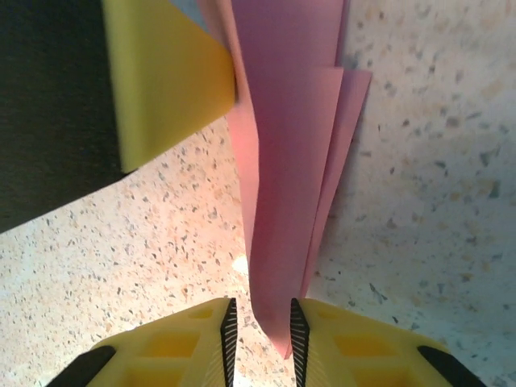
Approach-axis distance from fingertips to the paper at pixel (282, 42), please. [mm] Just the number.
45

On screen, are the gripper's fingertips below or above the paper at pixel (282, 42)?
below

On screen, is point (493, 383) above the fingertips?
no

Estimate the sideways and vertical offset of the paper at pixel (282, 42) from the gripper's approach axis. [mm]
right: 6 / up: 72

